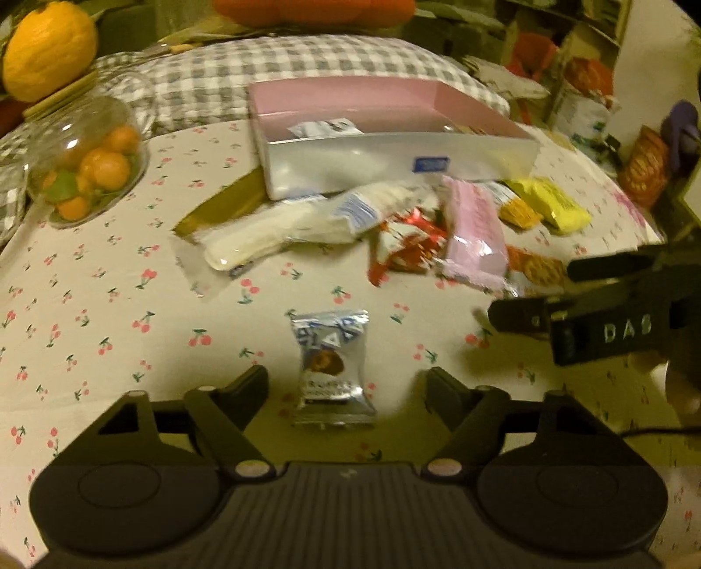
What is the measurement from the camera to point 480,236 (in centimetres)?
18.6

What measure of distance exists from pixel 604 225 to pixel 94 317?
1.553 feet

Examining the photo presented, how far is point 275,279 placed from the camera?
7.72 inches

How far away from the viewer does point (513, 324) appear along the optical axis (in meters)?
0.160

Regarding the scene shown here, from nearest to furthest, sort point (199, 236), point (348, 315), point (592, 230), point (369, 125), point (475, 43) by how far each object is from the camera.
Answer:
point (348, 315)
point (199, 236)
point (592, 230)
point (369, 125)
point (475, 43)

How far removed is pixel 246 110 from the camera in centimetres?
32.5

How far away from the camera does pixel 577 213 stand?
23.6 cm

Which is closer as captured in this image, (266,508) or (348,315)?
(266,508)

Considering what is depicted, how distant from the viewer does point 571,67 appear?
3.440ft

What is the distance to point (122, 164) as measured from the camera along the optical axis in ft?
0.749

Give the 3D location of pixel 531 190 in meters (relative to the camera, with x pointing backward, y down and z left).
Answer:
(-0.257, -0.100, -0.172)

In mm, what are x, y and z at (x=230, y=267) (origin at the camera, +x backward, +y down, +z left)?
(-182, -18, 69)

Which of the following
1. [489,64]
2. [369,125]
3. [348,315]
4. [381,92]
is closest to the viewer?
[348,315]

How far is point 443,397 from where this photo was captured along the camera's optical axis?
0.120 m

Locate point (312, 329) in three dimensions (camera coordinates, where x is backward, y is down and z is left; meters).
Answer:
(-0.163, 0.016, 0.017)

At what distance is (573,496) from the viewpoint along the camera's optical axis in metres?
0.042

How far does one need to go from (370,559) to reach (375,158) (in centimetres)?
22.8

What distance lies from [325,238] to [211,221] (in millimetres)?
91

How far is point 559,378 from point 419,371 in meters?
0.091

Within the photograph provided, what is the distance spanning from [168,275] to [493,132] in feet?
1.123

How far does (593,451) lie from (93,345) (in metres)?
0.240

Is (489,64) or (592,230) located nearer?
(592,230)

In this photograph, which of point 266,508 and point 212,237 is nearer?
point 266,508
